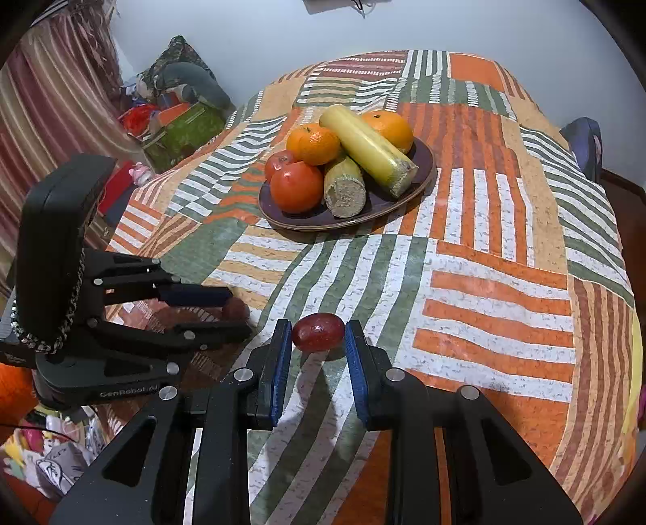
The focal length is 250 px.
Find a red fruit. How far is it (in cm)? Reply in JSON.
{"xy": [317, 332], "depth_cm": 11.6}
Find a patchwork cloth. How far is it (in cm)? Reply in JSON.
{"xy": [499, 286], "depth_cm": 13.4}
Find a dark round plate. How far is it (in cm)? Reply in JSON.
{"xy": [373, 210], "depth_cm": 20.1}
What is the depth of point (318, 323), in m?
0.119
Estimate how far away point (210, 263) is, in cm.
24.3
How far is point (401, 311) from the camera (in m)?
0.148
